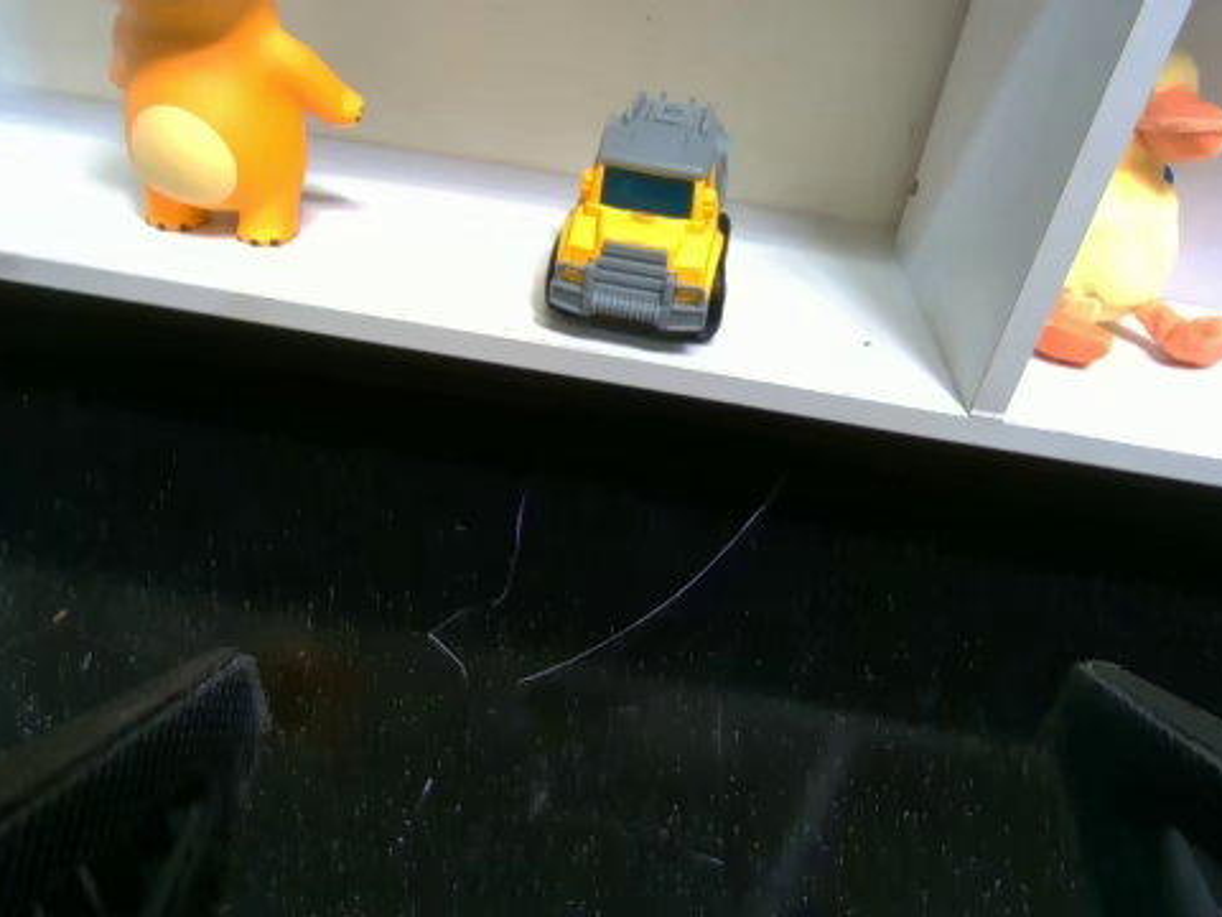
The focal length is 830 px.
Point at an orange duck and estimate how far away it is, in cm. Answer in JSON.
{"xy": [217, 115], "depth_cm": 29.5}
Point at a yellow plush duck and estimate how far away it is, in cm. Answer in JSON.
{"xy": [1136, 230], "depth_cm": 33.0}
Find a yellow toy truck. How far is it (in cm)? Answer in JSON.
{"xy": [645, 215], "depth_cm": 28.5}
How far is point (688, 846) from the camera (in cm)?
24.5
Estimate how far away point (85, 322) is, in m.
0.461
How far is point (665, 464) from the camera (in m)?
0.413
